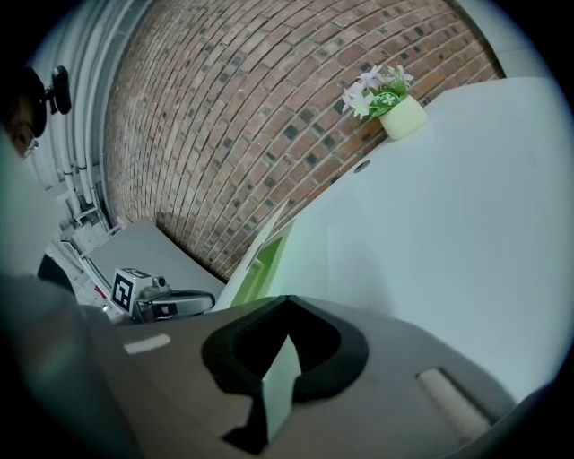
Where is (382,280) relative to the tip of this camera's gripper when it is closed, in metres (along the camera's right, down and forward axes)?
(0.108, 0.001, 0.015)

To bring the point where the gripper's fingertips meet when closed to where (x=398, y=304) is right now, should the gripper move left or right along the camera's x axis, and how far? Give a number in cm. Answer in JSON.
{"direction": "right", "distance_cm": 10.7}

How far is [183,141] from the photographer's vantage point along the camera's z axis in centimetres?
47.1

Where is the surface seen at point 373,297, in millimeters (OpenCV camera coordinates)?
(88, 69, 116)

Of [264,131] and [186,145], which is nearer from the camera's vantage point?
[264,131]

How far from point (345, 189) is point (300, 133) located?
0.839 ft

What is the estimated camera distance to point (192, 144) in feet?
1.567

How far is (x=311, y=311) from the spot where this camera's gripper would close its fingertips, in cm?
3.6

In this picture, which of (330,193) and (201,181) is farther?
(201,181)

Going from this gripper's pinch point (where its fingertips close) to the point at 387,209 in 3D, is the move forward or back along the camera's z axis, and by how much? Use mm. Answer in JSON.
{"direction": "forward", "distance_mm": 68}

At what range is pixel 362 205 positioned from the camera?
232mm

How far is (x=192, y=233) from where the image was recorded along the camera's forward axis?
0.787 metres

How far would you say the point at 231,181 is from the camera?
547 millimetres

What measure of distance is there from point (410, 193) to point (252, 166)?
19.86 inches

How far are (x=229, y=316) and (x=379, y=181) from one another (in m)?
0.312

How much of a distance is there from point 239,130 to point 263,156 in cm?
13.6

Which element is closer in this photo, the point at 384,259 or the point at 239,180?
the point at 384,259

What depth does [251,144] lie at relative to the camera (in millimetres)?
452

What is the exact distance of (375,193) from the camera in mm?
224

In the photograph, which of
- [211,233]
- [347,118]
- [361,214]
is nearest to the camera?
[361,214]

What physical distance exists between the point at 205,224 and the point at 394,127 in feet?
2.975

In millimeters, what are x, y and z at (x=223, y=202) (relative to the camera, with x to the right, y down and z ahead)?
(-303, -131, 611)

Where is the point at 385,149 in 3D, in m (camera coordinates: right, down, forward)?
(0.271, -0.221, 0.293)

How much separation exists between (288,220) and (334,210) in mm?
301

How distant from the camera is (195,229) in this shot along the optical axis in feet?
2.494

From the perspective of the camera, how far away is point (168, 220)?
2.552ft

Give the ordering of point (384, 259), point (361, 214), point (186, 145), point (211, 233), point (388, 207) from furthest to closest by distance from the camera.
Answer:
point (211, 233) > point (186, 145) > point (361, 214) > point (388, 207) > point (384, 259)
